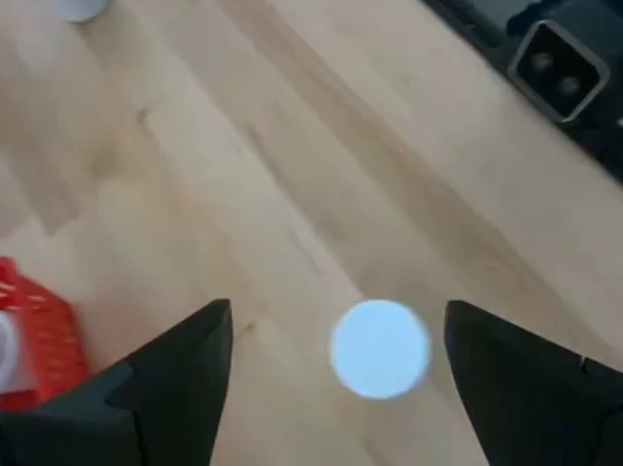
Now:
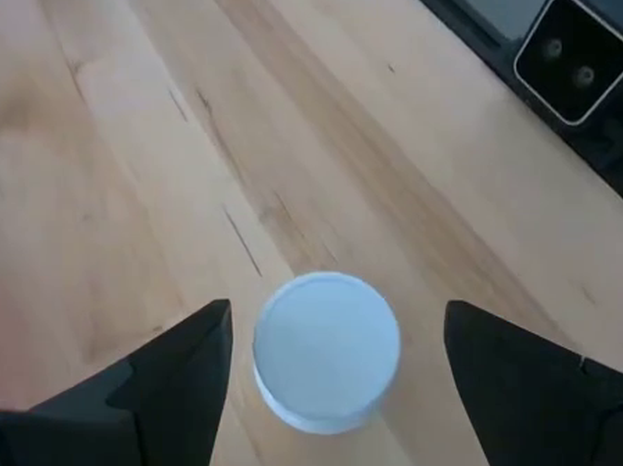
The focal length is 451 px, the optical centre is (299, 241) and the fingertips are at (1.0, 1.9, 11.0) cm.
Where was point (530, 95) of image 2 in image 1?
[529, 92]
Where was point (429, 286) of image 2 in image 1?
[456, 276]
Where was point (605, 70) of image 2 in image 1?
[587, 80]
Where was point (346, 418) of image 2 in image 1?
[394, 396]
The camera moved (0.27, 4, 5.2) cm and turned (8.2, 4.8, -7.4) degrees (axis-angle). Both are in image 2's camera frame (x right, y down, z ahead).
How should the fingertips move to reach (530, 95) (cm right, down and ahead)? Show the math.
In image 1: (529, 92)
Lens distortion: small
With the camera's turn undone = (529, 92) rotated by (-8.2, -4.8, 7.4) degrees = (489, 191)
Disparity in y = 191 - 95 = 96 px
Pixels from centre = 191 - 241 = -50 px
Depth = (focal length × move down - pixels from centre × move ahead) / disparity = (451 × 4 - (-50) × 5.2) / 96 = (1804 - (-260)) / 96 = 2064 / 96 = 21.5 cm
Right of the camera ≈ 11.1 cm
Down from the camera ≈ -7.1 cm
From the fingertips = (right, down, depth) - fingertips = (11.1, -7.1, 21.5) - (1.0, 1.9, 11.0) = (10.1, -9.0, 10.5) cm
If I closed now, would that point be between the fingertips? no
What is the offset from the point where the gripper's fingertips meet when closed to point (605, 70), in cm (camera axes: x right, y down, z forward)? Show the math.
In image 1: (587, 80)
Lens distortion: small
With the camera's turn undone = (587, 80) rotated by (-8.2, -4.8, 7.4) degrees = (541, 188)
Disparity in y = 188 - 70 = 118 px
Pixels from centre = 188 - 241 = -53 px
Depth = (focal length × move down - pixels from centre × move ahead) / disparity = (451 × 4 - (-53) × 5.2) / 118 = (1804 - (-275.6)) / 118 = 2079.6 / 118 = 17.6 cm
Right of the camera ≈ 12.1 cm
Down from the camera ≈ -6.8 cm
From the fingertips = (right, down, depth) - fingertips = (12.1, -6.8, 17.6) - (1.0, 1.9, 11.0) = (11.1, -8.7, 6.6) cm
If I closed now, would that point be between the fingertips? no
